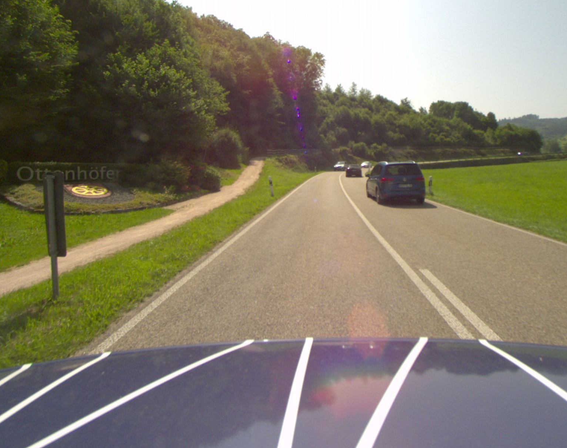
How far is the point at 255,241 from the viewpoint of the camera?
7890mm

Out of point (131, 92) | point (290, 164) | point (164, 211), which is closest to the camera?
point (164, 211)

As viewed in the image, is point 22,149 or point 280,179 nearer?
point 22,149

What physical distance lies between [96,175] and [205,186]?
5.73 metres

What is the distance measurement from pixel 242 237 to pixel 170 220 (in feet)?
15.9

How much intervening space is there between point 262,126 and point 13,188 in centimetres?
5166

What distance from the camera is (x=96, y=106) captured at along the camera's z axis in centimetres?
2074

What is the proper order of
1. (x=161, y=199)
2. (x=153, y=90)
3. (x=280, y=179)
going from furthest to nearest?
1. (x=280, y=179)
2. (x=153, y=90)
3. (x=161, y=199)

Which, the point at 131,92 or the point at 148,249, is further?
the point at 131,92

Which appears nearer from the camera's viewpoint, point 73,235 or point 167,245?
point 167,245

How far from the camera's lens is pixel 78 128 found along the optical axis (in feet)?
65.6

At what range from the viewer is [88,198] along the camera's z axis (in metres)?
14.0

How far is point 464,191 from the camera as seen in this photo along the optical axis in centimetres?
2154

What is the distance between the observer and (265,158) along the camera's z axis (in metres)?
44.1

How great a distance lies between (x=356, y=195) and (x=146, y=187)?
10323mm

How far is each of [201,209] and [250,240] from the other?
7.13 metres

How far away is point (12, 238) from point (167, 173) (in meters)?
8.33

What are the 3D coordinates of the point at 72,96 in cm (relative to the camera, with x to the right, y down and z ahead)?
(-1273, -777, 2058)

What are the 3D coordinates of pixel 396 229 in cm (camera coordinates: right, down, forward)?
(290, 12, 849)

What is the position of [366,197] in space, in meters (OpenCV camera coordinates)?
(4.07, -1.28, 16.24)

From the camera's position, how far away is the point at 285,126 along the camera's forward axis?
73.9 m

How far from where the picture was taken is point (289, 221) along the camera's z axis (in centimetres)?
1042

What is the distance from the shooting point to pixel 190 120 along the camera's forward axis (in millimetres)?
20383
